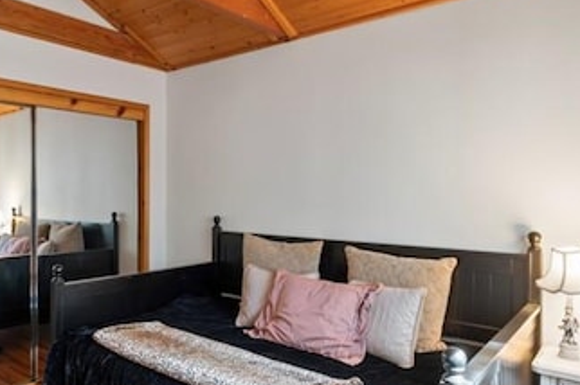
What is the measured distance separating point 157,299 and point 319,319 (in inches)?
47.4

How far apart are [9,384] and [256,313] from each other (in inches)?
69.2

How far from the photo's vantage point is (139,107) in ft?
12.7

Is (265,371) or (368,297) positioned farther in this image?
(368,297)

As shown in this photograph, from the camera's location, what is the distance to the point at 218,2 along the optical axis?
2784mm

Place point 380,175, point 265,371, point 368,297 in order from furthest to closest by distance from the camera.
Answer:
1. point 380,175
2. point 368,297
3. point 265,371

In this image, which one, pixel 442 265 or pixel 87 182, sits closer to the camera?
pixel 442 265

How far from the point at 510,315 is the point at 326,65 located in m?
1.77

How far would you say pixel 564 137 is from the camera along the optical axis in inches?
104

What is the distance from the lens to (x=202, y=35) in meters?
3.58

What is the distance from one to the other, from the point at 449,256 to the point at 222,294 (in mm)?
1635

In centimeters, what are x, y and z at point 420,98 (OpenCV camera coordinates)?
(70, -54, 300)

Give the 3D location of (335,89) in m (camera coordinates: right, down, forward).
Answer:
(0.26, -0.67, 3.28)

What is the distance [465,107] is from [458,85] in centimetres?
13

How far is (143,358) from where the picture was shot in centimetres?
218

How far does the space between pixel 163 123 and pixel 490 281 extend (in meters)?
2.72

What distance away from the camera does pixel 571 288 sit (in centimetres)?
237

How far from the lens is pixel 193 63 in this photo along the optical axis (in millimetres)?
3944

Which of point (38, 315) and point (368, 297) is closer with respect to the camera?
point (368, 297)

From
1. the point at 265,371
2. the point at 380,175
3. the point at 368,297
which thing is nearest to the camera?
the point at 265,371

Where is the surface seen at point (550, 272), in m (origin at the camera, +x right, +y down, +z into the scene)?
(1.11, 0.36, 2.47)

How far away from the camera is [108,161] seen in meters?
3.73

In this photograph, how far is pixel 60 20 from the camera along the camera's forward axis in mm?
3170
